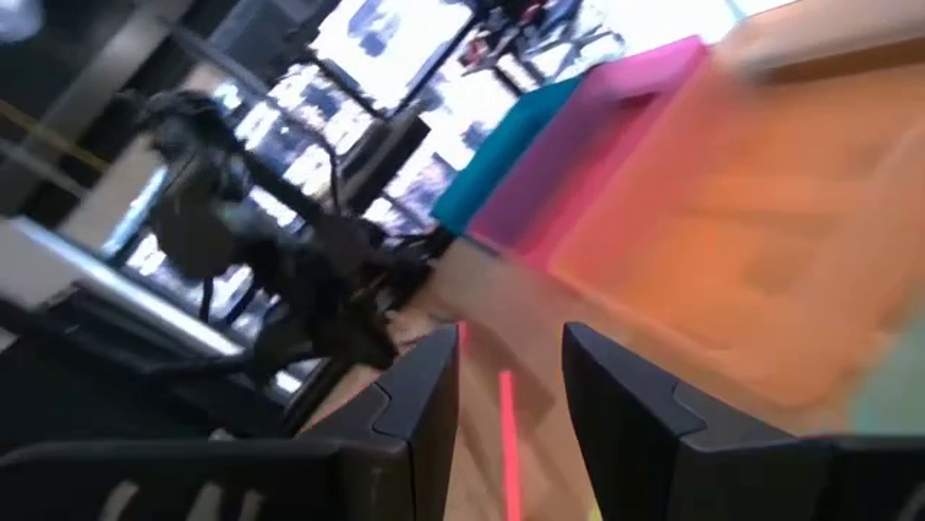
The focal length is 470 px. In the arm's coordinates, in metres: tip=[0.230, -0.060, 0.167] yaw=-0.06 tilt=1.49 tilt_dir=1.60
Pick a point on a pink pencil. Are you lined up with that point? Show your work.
Pink pencil: at (509, 424)
Where the gripper would land if it went straight down: below the image
Offset right in the image ~ -0.150 m
Offset up in the image ~ 0.189 m
Image right, in the arm's axes = (cos(yaw), sin(yaw)) = (cos(-0.06), sin(-0.06)) = (0.998, -0.060)
Image up, in the arm's axes = (-sin(yaw), cos(yaw)) = (0.060, 0.998)
Move = offset right * image right + offset up * image up = -0.150 * (0.998, -0.060) + 0.189 * (0.060, 0.998) = (-0.138, 0.198) m
Goal = tip + move = (0.230, -0.060) + (-0.138, 0.198) = (0.092, 0.138) m
Distance to move = sqrt((-0.138)**2 + 0.198**2) = 0.241 m
Lined up (within 0.02 m)? 0.241 >= 0.02, so no
